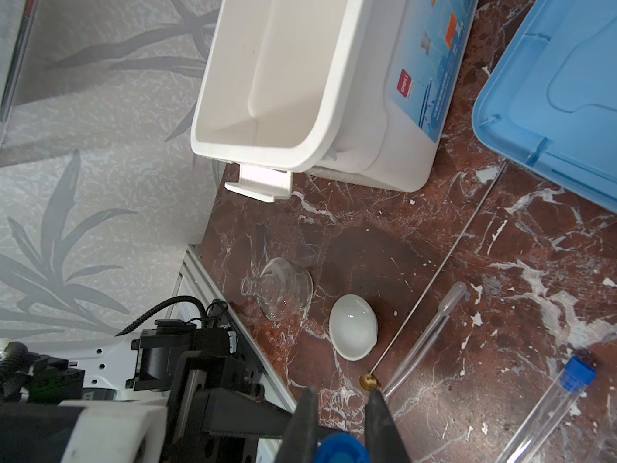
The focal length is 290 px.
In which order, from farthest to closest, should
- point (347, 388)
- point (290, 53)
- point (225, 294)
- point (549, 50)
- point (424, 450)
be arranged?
point (225, 294), point (290, 53), point (347, 388), point (424, 450), point (549, 50)

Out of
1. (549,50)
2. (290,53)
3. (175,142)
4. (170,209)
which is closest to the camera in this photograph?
(549,50)

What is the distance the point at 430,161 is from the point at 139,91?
1.929ft

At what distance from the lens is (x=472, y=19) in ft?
0.918

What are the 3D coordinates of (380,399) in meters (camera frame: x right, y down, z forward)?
(0.022, 0.047, 0.086)

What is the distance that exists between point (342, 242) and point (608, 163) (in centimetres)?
26.5

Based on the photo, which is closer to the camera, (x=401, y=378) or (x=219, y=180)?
(x=401, y=378)

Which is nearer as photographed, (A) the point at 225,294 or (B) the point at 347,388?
(B) the point at 347,388

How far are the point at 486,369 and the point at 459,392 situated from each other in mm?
32

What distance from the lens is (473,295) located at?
0.253 metres

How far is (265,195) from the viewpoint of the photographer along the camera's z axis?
0.830 ft

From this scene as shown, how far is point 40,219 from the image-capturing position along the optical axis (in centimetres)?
60.9

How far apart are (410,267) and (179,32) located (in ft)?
2.040

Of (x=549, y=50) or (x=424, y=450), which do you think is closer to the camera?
(x=549, y=50)

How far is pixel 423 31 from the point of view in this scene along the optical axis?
8.93 inches

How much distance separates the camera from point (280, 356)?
0.443 meters

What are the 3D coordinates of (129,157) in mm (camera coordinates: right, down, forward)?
(-361, -142, 645)

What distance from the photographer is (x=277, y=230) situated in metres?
0.498

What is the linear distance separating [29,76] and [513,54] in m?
0.701

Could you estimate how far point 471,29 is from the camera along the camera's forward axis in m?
0.292

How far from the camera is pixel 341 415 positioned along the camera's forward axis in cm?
34.4

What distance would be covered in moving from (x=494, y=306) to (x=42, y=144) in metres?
0.737

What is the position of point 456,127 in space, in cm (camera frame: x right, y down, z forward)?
(15.2, -9.9, 28.8)
